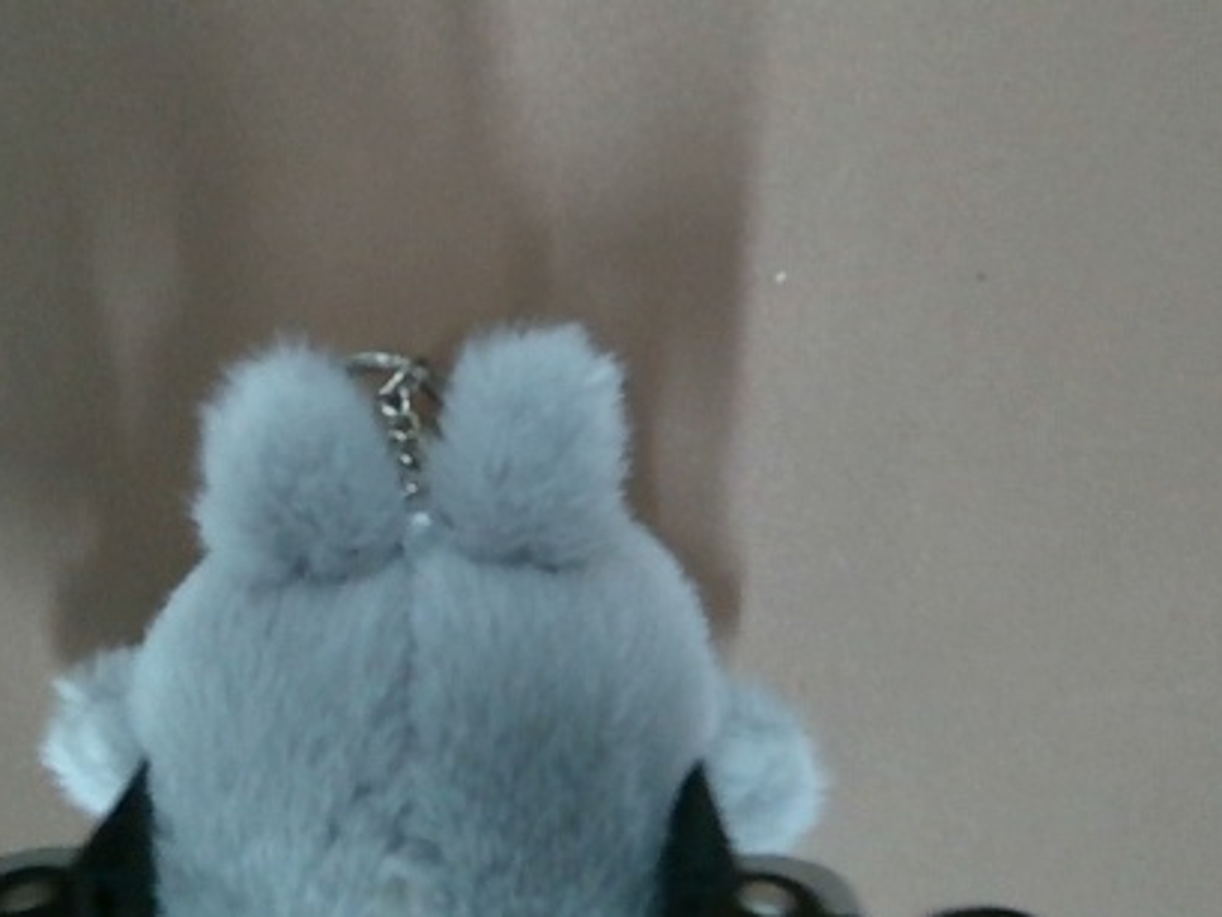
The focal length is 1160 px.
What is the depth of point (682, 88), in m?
0.145
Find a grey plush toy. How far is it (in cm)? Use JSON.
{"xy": [419, 709], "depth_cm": 12.1}
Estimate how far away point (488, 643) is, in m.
0.123
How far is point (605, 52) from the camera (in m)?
0.143
